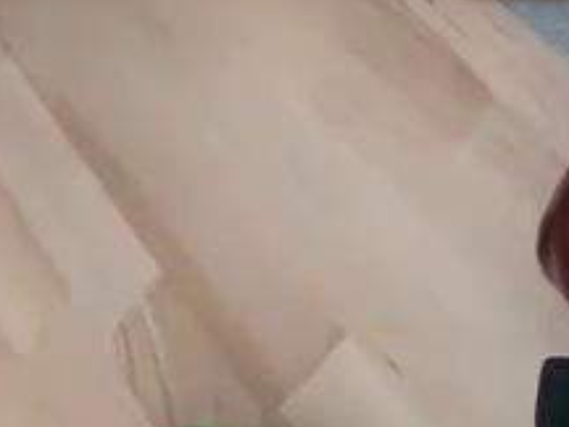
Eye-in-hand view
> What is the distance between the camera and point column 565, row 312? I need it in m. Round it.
0.27 m
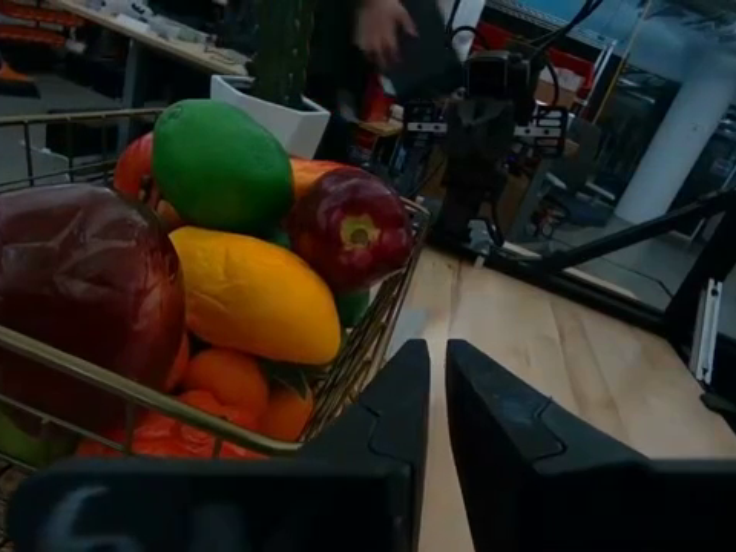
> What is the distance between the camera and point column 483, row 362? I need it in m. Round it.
0.09 m
